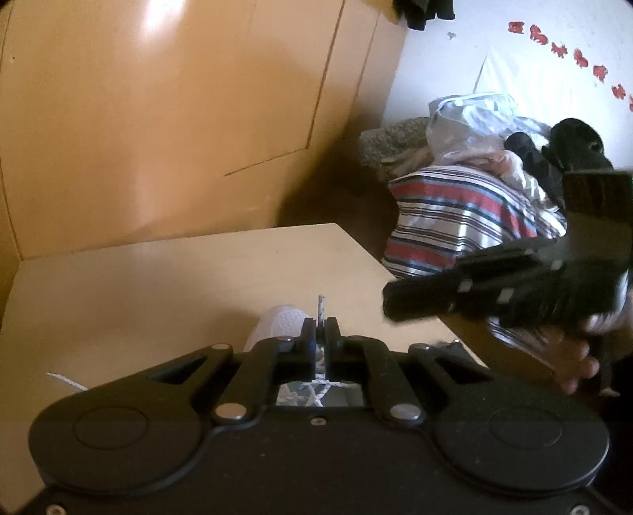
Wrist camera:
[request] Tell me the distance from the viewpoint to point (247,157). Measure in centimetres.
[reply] That's 62.2 cm.
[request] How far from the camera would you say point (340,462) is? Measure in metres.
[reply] The camera is 0.045 m from point (340,462).
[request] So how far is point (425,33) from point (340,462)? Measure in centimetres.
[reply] Best guess: 208.8 cm.
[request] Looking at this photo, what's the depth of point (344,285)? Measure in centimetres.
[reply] The camera is 47.6 cm from point (344,285).
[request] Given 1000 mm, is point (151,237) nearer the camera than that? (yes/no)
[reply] yes
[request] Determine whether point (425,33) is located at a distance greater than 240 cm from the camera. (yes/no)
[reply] no
